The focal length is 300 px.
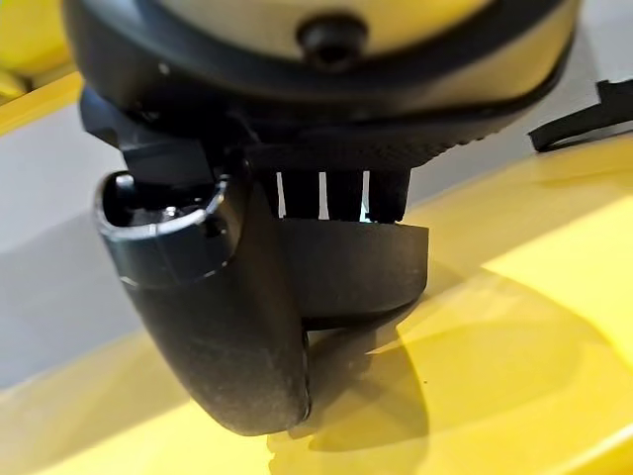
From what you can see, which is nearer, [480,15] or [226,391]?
[480,15]

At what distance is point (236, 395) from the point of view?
0.069 metres

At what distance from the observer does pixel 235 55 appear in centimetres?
4.2

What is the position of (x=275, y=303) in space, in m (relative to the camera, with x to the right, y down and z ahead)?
(-0.009, 0.012, 0.066)

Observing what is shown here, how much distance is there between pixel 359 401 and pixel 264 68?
9.2cm

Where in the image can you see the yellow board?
[514,328]

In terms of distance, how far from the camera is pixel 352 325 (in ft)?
0.383

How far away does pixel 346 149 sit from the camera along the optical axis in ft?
0.203

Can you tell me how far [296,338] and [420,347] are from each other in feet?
0.170

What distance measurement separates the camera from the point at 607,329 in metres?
0.079

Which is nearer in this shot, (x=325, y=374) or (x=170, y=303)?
(x=170, y=303)

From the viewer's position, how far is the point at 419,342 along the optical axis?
0.106 meters

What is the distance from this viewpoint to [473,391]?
0.080 meters

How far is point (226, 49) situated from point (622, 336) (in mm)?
109

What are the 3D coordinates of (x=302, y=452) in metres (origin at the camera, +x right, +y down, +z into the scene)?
(-0.004, 0.057, 0.084)

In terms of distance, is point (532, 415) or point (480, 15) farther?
point (532, 415)

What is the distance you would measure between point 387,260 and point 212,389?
67mm

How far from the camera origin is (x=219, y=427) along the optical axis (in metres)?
0.108
